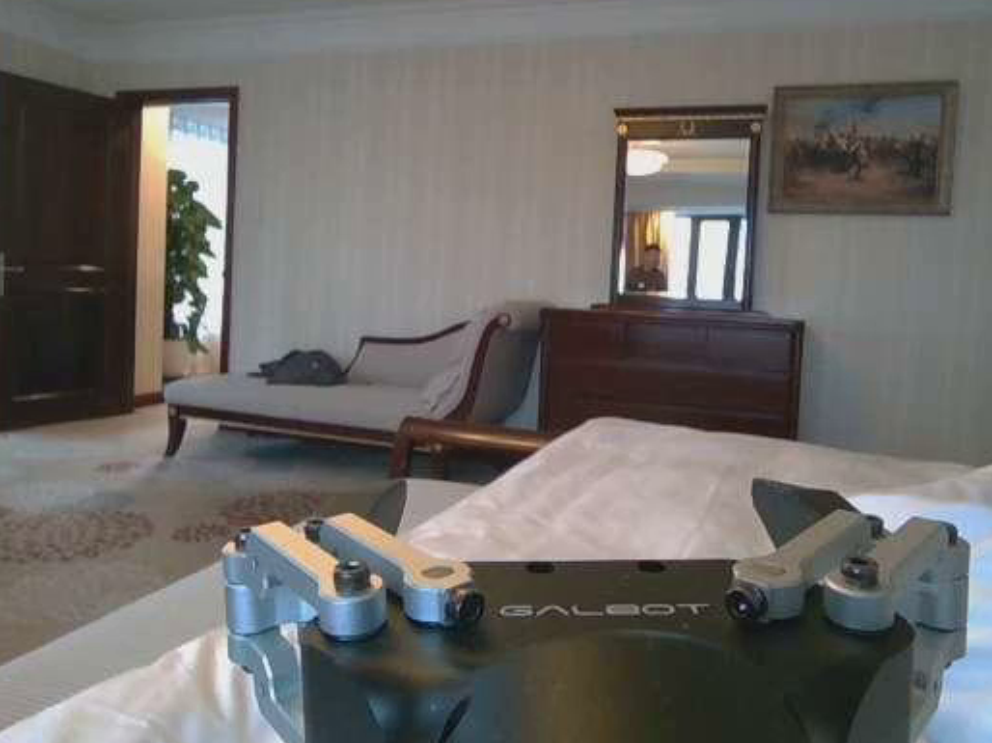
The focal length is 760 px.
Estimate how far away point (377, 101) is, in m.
4.11
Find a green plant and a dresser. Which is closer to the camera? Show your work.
Green plant: pixel (192, 219), depth: about 511.2 cm
Dresser: pixel (705, 369), depth: about 321.2 cm
Comparison: 321.2 < 511.2
Closer: dresser
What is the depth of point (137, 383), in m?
4.79
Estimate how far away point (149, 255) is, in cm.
481.2
